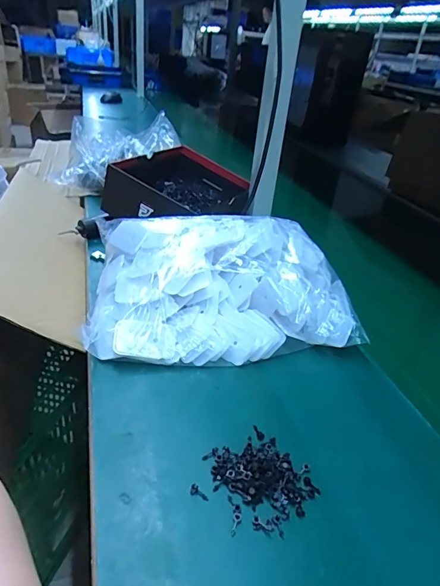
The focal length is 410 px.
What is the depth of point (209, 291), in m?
0.51
